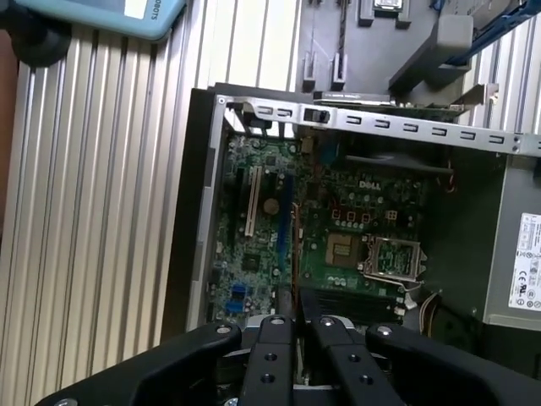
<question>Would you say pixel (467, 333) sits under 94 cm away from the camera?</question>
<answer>Yes</answer>
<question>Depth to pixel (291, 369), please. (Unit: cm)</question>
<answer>8.5 cm</answer>
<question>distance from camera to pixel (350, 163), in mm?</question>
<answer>288 mm</answer>
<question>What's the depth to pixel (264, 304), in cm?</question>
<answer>42.0 cm</answer>
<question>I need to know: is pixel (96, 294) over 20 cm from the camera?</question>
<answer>Yes</answer>
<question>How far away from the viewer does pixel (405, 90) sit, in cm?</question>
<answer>41.1 cm</answer>
